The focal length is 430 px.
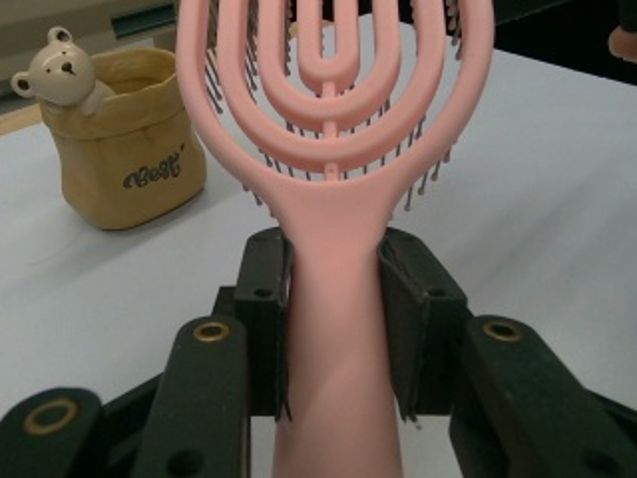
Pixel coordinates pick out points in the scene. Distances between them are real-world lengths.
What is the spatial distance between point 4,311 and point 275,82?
0.196 metres

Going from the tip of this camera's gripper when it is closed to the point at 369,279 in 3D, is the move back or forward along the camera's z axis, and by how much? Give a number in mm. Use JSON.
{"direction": "back", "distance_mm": 30}

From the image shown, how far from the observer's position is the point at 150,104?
8.29 inches

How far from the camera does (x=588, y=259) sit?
0.758 feet

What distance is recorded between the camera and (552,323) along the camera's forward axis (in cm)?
20.2

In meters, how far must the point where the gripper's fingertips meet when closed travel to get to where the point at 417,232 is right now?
0.143

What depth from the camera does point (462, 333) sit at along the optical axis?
6.9cm

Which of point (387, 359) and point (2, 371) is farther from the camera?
point (2, 371)

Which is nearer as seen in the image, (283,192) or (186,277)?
(283,192)

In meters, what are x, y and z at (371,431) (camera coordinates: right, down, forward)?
(0.009, 0.034, 0.077)

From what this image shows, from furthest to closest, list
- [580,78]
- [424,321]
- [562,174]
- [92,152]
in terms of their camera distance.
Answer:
1. [580,78]
2. [562,174]
3. [92,152]
4. [424,321]

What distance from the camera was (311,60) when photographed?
90mm

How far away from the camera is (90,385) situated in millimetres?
174

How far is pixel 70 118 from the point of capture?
0.644ft

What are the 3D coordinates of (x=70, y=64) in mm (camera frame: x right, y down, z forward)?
(-108, -76, 179)

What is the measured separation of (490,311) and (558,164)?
14.4 centimetres

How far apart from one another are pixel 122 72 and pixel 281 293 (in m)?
0.237

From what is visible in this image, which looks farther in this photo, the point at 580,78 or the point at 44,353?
the point at 580,78

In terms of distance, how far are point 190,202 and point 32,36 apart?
128.8cm

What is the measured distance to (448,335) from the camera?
0.227 feet

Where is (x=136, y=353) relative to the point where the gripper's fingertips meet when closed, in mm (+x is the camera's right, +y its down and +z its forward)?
(-82, 43, 72)

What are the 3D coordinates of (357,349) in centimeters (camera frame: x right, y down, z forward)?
(0.7, 2.0, 8.0)

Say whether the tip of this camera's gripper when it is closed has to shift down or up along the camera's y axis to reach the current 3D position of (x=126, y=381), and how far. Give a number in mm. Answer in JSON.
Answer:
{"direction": "down", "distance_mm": 52}

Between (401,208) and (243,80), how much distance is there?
18.4 centimetres

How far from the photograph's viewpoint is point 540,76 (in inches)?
15.63

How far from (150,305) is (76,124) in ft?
0.310

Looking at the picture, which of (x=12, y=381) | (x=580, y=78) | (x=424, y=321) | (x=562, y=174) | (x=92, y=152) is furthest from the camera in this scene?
(x=580, y=78)
